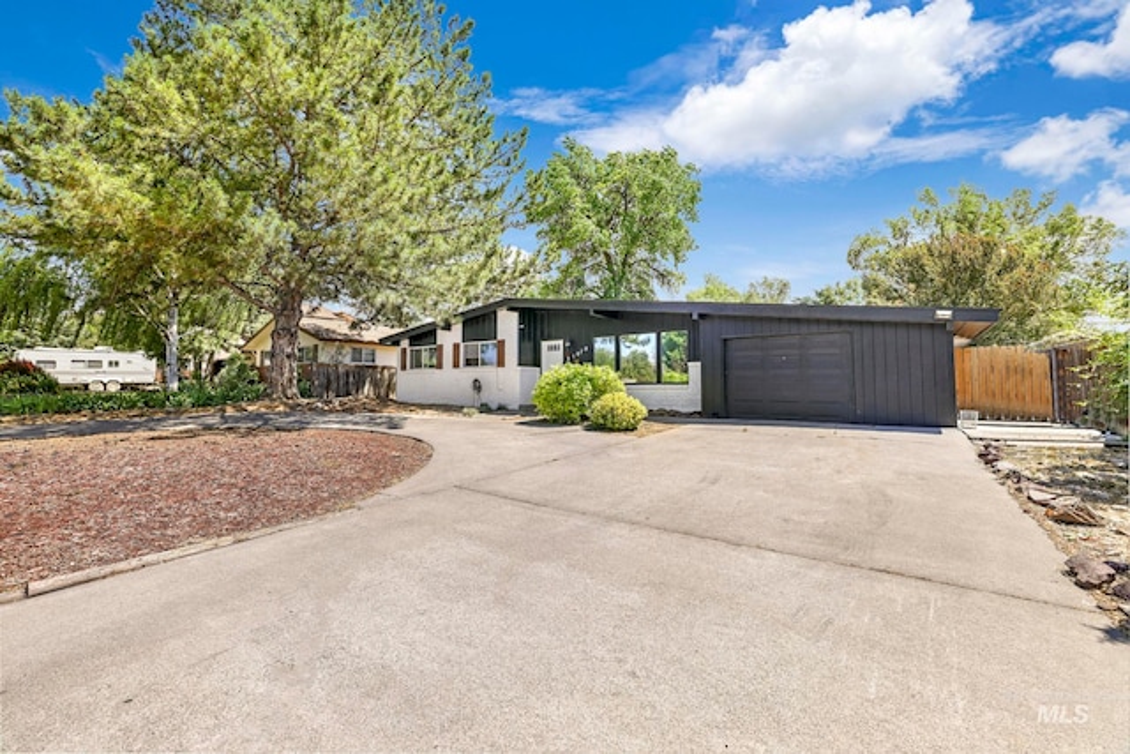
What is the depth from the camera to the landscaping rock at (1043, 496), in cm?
496.9
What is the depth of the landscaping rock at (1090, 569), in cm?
301.4
